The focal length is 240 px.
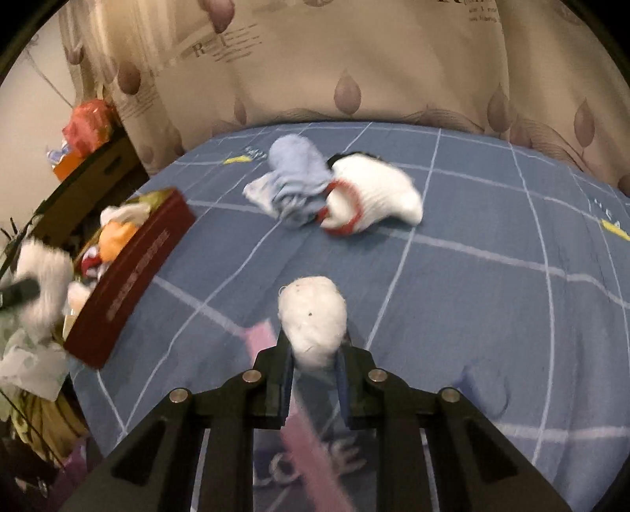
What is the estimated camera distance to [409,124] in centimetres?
34.3

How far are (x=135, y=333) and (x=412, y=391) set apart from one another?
22.9 centimetres

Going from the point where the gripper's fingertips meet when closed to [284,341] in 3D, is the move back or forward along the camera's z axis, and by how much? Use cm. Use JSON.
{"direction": "back", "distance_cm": 2.7}

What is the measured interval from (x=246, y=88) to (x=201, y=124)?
22.9 cm

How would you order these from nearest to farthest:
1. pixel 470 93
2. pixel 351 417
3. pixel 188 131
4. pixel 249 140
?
pixel 351 417 → pixel 470 93 → pixel 249 140 → pixel 188 131

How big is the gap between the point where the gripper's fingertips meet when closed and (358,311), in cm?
3.7

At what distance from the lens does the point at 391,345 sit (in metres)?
0.132

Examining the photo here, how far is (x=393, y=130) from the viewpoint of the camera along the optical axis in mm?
338

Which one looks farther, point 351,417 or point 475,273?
point 475,273

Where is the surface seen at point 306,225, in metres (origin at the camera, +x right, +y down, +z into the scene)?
(-0.006, -0.039, 0.221)

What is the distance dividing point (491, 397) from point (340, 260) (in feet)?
0.468

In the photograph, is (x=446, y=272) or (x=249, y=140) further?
(x=249, y=140)

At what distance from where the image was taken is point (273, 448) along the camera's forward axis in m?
0.104

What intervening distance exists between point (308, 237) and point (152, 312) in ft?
0.538

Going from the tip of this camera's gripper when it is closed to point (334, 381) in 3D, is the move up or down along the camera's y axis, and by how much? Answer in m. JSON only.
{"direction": "down", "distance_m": 0.027}

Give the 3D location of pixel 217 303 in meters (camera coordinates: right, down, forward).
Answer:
(-0.076, 0.029, 0.180)

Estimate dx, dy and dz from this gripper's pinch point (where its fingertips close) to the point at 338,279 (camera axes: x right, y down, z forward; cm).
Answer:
(1.6, -2.8, 4.4)

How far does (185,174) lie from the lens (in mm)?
431

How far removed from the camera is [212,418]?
2.52 inches

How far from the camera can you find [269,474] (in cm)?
9.3

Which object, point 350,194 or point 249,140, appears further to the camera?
point 249,140

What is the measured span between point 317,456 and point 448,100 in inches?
18.24

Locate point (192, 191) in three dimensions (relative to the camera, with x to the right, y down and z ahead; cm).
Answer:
(-20.3, -12.8, 35.7)

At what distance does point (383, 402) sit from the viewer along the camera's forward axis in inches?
2.64

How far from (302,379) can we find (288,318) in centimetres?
5.0

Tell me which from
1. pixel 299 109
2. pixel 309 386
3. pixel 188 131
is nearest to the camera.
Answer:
pixel 309 386

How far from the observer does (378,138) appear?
324 millimetres
